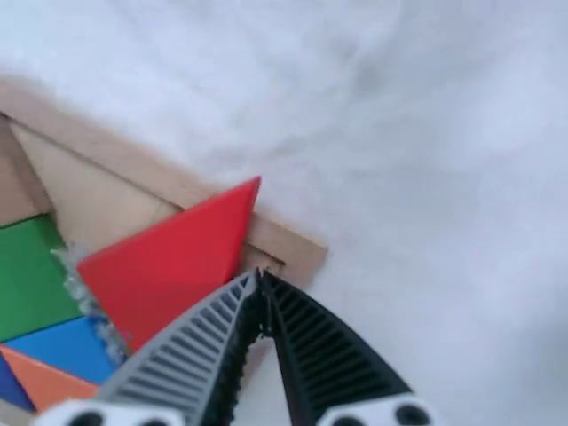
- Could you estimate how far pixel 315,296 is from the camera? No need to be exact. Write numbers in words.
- Thirteen centimetres
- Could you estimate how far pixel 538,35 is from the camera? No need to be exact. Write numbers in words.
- Ten centimetres
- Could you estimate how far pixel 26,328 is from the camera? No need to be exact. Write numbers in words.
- Thirteen centimetres
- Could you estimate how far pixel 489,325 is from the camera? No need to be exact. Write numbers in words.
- Thirteen centimetres
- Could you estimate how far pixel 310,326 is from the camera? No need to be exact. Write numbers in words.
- Ten centimetres
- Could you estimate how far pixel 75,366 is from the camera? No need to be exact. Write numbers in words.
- Thirteen centimetres
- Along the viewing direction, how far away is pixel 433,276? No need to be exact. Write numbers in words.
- Twelve centimetres
